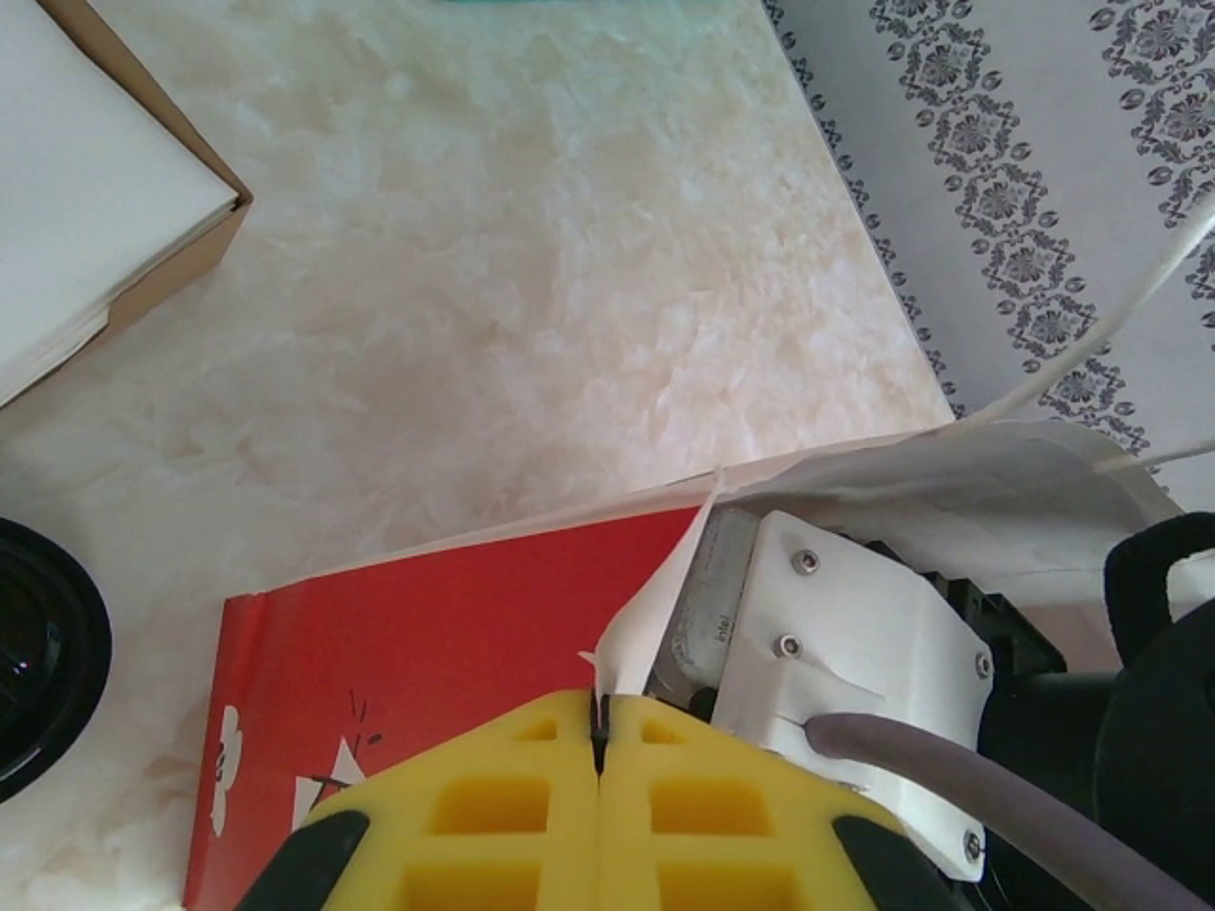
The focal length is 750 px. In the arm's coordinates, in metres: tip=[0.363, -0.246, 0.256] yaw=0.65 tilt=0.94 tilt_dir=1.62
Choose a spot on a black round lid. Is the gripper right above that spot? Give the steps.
Black round lid: at (52, 608)
Going straight down, the gripper lands at: (230, 690)
Offset right in the image ≈ -0.053 m
Offset up in the image ≈ 0.025 m
Image right, in the arm's axes = (cos(yaw), sin(yaw)) = (cos(0.65), sin(0.65)) = (0.796, 0.605)
Image up, in the arm's axes = (-sin(yaw), cos(yaw)) = (-0.605, 0.796)
Move = offset right × image right + offset up × image up = -0.053 × (0.796, 0.605) + 0.025 × (-0.605, 0.796) = (-0.057, -0.012) m
Target = tip + move = (0.363, -0.246) + (-0.057, -0.012) = (0.306, -0.258) m
Distance to move = √((-0.057)² + (-0.012)²) = 0.058 m
Lined up (within 0.02 m)? 0.058 ≥ 0.02, so no
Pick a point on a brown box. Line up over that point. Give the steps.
Brown box: at (120, 67)
Going straight down, the gripper lands at: (230, 690)
Offset right in the image ≈ -0.065 m
Offset up in the image ≈ 0.204 m
Image right, in the arm's axes = (cos(yaw), sin(yaw)) = (cos(0.65), sin(0.65)) = (0.796, 0.605)
Image up, in the arm's axes = (-sin(yaw), cos(yaw)) = (-0.605, 0.796)
Move = offset right × image right + offset up × image up = -0.065 × (0.796, 0.605) + 0.204 × (-0.605, 0.796) = (-0.175, 0.123) m
Target = tip + move = (0.363, -0.246) + (-0.175, 0.123) = (0.188, -0.123) m
Distance to move = √((-0.175)² + 0.123²) = 0.214 m
Lined up already (within 0.02 m)? 0.214 ≥ 0.02, so no
